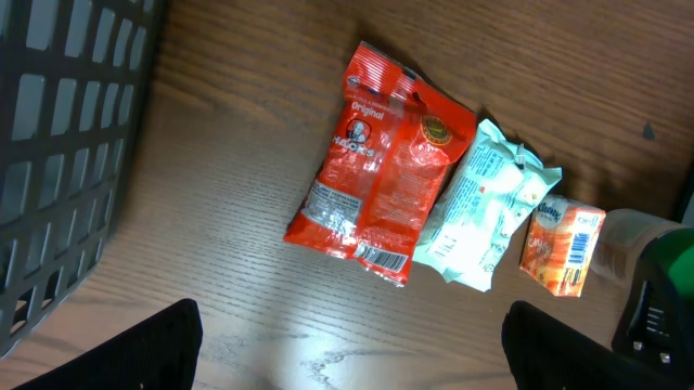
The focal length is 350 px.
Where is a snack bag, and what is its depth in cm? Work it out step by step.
Position in the image: (403, 135)
Edge pixels: (349, 258), (419, 78)
Size in the image = √((419 − 349)² + (258 − 78)²) = 193 px
Physical size ≈ 15.0 cm
Depth = focal length × physical size ÷ size in the image = 350 × 15.0 ÷ 193 = 27.2 cm
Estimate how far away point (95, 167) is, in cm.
20.9
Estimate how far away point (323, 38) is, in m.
0.272
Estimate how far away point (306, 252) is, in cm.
30.9
